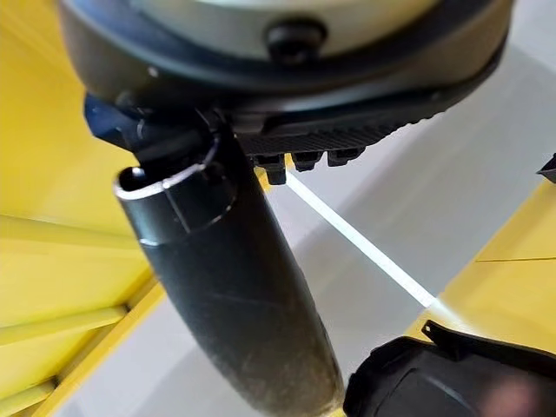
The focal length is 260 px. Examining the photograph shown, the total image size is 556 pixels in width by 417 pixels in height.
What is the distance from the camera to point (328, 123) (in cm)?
6.0

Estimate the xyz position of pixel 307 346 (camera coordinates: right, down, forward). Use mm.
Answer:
(8, 37, 75)

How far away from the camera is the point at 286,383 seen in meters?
0.08

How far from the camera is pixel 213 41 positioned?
0.04 metres

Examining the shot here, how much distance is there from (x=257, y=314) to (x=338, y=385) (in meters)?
0.05

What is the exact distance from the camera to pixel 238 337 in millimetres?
63

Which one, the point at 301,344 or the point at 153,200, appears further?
the point at 301,344

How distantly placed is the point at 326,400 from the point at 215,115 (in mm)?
91

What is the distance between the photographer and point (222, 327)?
0.06 meters

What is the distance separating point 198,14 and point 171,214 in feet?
0.10

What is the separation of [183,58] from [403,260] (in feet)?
2.51

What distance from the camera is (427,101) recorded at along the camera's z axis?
0.06 meters

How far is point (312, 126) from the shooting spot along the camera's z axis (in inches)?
2.42

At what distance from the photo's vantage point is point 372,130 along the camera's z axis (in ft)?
0.22

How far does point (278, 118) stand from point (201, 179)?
0.02 metres

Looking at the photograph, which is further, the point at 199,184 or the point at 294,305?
the point at 294,305

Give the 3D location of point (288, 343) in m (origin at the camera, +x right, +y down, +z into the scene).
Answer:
(0.003, 0.035, 0.071)

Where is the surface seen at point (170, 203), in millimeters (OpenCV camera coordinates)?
(-20, -2, 48)

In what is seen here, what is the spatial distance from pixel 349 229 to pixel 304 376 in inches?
27.07

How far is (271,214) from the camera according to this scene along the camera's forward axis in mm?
63
